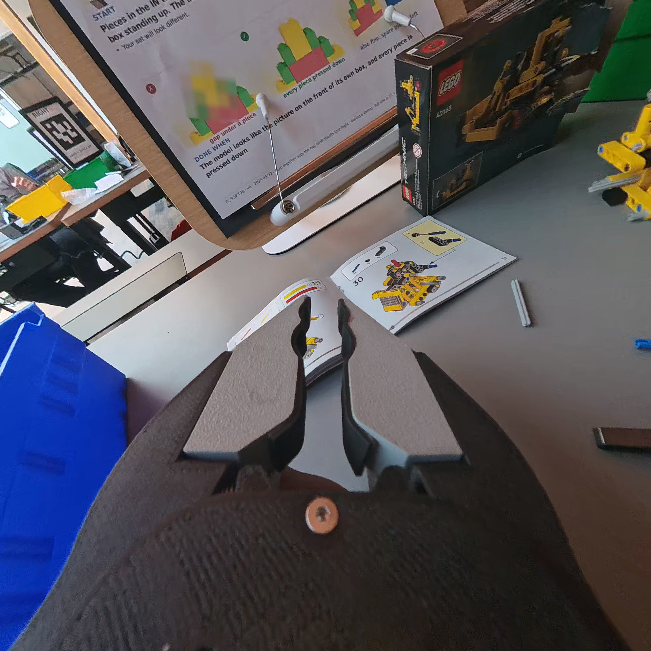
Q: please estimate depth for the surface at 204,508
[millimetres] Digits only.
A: 51
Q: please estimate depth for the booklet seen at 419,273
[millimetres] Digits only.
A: 228
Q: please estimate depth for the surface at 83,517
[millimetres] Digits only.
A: 160
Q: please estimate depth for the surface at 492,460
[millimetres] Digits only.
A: 63
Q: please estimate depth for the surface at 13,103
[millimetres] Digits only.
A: 3894
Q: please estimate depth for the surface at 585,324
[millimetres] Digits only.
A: 162
